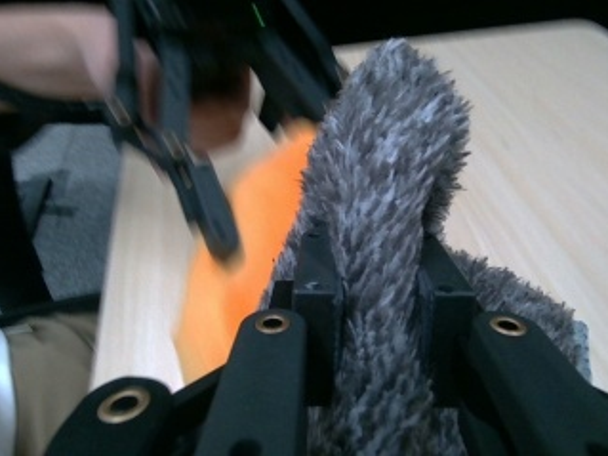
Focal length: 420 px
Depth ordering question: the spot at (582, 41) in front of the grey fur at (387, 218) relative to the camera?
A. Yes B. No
B
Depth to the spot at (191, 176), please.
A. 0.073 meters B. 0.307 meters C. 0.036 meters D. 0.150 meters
D
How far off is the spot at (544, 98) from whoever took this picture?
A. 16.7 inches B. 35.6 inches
A
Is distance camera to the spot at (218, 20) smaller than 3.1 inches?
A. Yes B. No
B
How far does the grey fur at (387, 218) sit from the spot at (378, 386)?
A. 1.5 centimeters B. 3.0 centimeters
B
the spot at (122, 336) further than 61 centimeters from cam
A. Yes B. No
B
